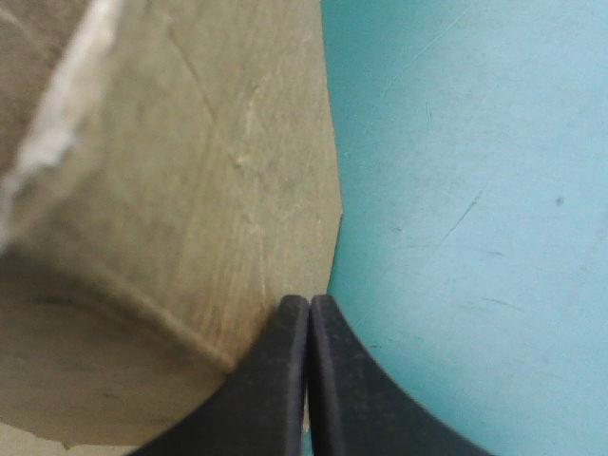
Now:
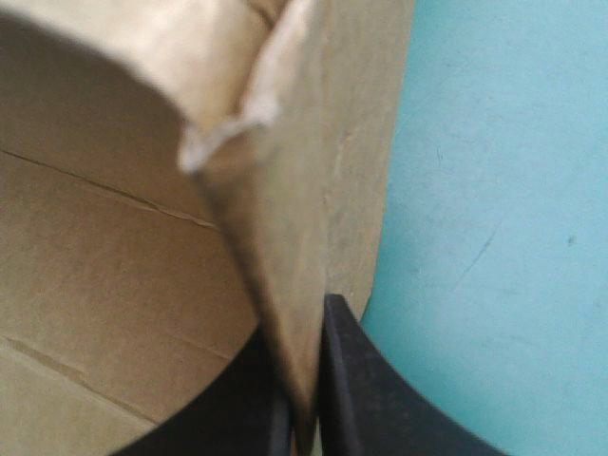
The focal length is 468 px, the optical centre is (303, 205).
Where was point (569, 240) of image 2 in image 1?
[558, 201]
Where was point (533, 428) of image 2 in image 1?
[513, 390]
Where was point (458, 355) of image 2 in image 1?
[438, 315]
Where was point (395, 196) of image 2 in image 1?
[381, 154]
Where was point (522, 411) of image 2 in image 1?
[501, 372]
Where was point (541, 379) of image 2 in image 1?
[522, 340]
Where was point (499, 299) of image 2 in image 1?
[483, 259]
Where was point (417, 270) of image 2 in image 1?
[400, 229]
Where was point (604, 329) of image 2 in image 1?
[590, 290]
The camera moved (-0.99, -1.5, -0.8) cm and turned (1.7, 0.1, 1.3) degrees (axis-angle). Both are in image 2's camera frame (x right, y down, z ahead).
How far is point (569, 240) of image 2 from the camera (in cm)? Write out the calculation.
In image 1: (558, 201)
Lens distortion: small
With the camera's turn undone = (558, 201) rotated by (-1.7, -0.1, -1.3) degrees = (557, 209)
Disparity in y = 209 − 240 = -31 px
Pixels from centre = 209 − 205 = 4 px
Depth = (focal length × move down − pixels from centre × move ahead) / disparity = (468 × (-1.5) − 4 × (-0.8)) / (-31) = (-702 − (-3.2)) / (-31) = -698.8 / (-31) = 22.5 cm
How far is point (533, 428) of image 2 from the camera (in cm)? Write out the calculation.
In image 1: (513, 390)
Lens distortion: small
With the camera's turn undone = (513, 390) rotated by (-1.7, -0.1, -1.3) degrees = (519, 401)
Disparity in y = 401 − 428 = -27 px
Pixels from centre = 401 − 205 = 196 px
Depth = (focal length × move down − pixels from centre × move ahead) / disparity = (468 × (-1.5) − 196 × (-0.8)) / (-27) = (-702 − (-156.8)) / (-27) = -545.2 / (-27) = 20.2 cm
